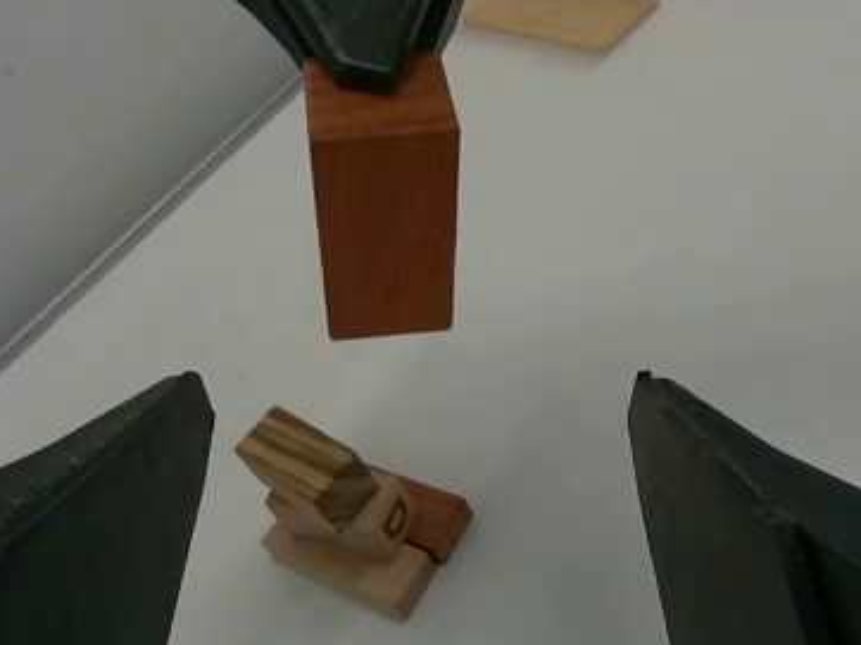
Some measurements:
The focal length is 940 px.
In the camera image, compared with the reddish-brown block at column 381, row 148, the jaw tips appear lower.
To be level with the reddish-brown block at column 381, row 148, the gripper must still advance 59 millimeters.
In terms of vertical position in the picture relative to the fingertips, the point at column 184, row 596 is further down.
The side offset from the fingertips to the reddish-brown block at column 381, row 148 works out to 8 millimeters left.
